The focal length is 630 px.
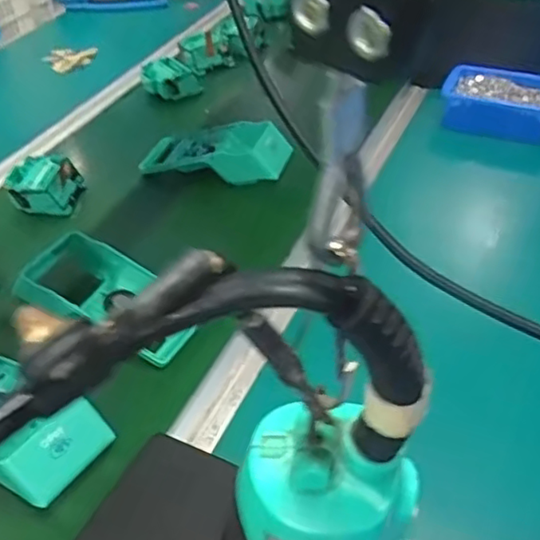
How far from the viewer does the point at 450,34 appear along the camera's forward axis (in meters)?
1.236

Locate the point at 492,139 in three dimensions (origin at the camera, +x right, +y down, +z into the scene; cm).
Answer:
(28.9, -16.9, 82.4)

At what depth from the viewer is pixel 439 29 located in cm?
123.2

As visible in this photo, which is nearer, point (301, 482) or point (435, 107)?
point (301, 482)

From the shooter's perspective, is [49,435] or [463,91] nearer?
[49,435]

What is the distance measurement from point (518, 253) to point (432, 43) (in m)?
0.534

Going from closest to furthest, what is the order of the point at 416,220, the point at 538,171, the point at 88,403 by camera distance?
the point at 88,403 < the point at 538,171 < the point at 416,220

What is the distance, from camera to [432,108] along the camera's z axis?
873 millimetres

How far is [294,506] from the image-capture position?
0.138m

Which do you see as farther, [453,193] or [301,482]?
[453,193]

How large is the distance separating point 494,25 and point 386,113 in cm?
42.5

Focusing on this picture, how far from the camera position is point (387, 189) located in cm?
88.7

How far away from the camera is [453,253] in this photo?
37.30 inches

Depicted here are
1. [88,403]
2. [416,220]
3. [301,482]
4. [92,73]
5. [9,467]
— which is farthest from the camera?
[92,73]

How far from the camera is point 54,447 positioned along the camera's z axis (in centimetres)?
46.4

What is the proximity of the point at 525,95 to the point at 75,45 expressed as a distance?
2.670ft

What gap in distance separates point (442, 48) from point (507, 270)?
0.539 m

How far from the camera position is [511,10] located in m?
1.193

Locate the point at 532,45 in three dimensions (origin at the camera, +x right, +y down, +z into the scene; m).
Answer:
(0.514, -0.440, 1.250)

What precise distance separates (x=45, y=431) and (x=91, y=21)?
1.018m

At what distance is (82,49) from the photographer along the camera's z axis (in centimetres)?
122.3

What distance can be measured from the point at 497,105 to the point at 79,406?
653mm

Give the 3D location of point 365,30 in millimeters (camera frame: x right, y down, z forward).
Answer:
(191, -476, 1272)
